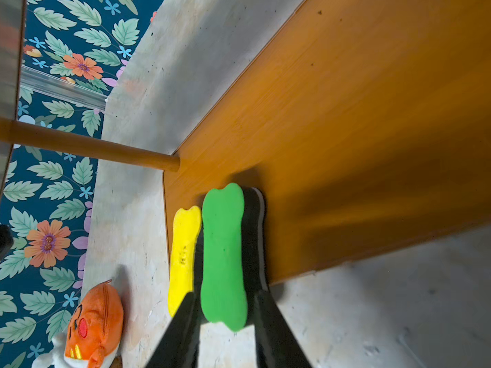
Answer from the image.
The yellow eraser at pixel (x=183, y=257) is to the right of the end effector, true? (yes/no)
No.

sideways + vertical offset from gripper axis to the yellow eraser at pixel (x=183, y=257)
Left 1.0 inches and down 1.3 inches.

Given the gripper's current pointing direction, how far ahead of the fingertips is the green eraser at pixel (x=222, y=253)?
1.4 inches.

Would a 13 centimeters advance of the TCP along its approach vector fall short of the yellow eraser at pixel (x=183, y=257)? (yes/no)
No.

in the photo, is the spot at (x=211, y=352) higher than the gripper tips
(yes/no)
No.

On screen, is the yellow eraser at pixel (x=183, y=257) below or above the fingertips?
Above.

